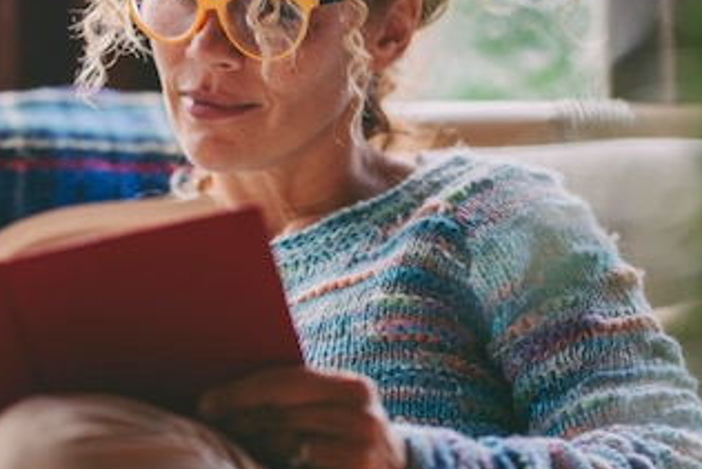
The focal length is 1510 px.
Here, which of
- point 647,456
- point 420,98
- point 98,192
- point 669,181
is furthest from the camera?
point 420,98

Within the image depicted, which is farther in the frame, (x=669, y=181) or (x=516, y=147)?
(x=516, y=147)

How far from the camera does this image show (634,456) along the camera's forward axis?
1080 mm

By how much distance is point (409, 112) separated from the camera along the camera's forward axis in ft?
5.58

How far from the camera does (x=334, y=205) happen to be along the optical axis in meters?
1.40

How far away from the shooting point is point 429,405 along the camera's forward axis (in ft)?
3.95

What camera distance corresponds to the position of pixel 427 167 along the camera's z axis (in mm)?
1395

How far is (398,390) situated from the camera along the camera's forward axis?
1.21 m

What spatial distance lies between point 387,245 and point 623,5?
3.48 feet

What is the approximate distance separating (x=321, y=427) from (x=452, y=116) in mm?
880

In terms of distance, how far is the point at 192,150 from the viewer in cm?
131

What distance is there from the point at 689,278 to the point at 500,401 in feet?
2.68

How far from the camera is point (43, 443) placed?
84 centimetres

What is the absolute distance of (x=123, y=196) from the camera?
1.62 meters

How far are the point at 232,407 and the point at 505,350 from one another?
0.35 metres

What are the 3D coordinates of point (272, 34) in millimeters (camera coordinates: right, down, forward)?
(-67, -169, 1273)

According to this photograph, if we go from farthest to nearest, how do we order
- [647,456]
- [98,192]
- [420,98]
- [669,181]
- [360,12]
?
1. [420,98]
2. [98,192]
3. [360,12]
4. [647,456]
5. [669,181]

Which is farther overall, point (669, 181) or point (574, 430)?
point (574, 430)

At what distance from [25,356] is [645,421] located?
0.49 m

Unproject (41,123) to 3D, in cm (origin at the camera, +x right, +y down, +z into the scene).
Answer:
(-34, -12, 163)

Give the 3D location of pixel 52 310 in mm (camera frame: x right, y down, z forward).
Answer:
(-171, 43, 861)

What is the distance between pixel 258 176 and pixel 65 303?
572mm

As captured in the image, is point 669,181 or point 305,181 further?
point 305,181
